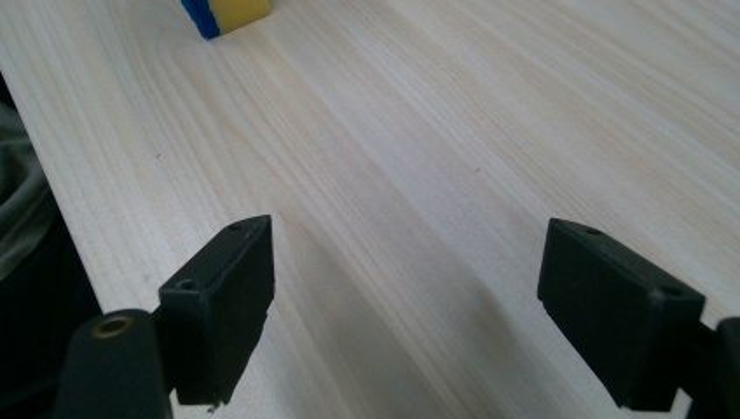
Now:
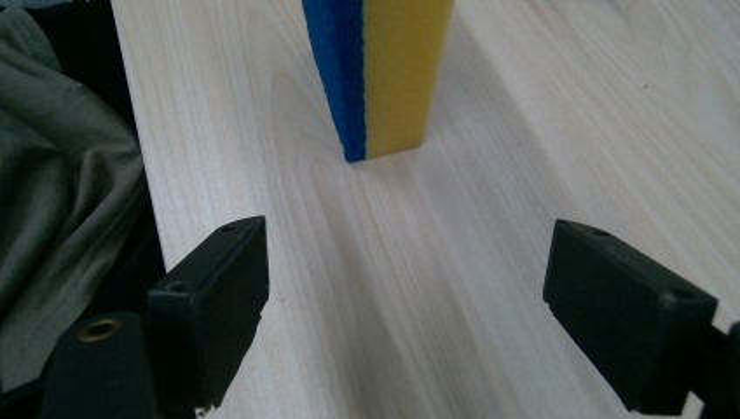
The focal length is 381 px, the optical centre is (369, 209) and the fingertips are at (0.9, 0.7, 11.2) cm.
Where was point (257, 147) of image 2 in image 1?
[119, 48]
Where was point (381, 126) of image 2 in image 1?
out of view
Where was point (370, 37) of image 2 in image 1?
out of view
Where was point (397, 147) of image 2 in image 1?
[248, 19]
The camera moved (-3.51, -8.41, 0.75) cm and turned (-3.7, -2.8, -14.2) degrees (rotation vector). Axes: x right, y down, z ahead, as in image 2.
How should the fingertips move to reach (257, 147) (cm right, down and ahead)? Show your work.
Match in image 1: (119, 48)
Lens distortion: small
Without the rotation = (119, 48) rotated by (3.7, 2.8, 14.2) degrees = (186, -32)
Parallax in y = -32 - 147 = -179 px
Pixels from centre = -32 - 209 = -241 px
Depth = (focal length × move down - pixels from centre × move ahead) / parallax = (381 × (-8.41) - (-241) × 0.75) / (-179) = (-3204.21 - (-180.75)) / (-179) = -3023.46 / (-179) = 16.9 cm
Right of the camera = (x - centre x) × depth / focal length = (257 - 369) × 16.9 / 381 = -5.0 cm
Down from the camera = (y - centre y) × depth / focal length = (147 - 209) × 16.9 / 381 = -2.8 cm
From the fingertips = (right, down, depth) - fingertips = (-5.0, -2.8, 16.9) - (0.9, 0.7, 11.2) = (-5.9, -3.5, 5.7) cm
If I closed now, would that point be between the fingertips? no
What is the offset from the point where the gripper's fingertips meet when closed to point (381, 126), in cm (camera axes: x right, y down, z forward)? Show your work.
Match in image 1: out of view, so can't triangulate
Depth ≈ 14.3 cm
Right of the camera = (x - centre x) × depth / focal length = (381 - 369) × 14.3 / 381 = 0.5 cm
Down from the camera = (y - centre y) × depth / focal length = (126 - 209) × 14.3 / 381 = -3.1 cm
From the fingertips = (right, down, depth) - fingertips = (0.5, -3.1, 14.3) - (0.9, 0.7, 11.2) = (-0.4, -3.8, 3.1) cm
If I closed now, would that point be between the fingertips? no
